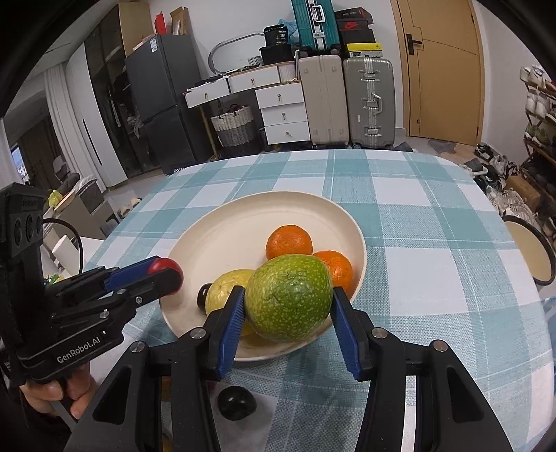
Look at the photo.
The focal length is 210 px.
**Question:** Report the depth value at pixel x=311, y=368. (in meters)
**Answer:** 0.131

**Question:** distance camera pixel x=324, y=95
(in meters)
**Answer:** 1.218

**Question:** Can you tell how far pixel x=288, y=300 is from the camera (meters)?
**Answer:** 0.095

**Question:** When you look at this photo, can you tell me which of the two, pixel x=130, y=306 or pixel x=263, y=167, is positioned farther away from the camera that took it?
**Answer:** pixel x=263, y=167

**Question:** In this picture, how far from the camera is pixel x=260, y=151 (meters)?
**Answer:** 1.702

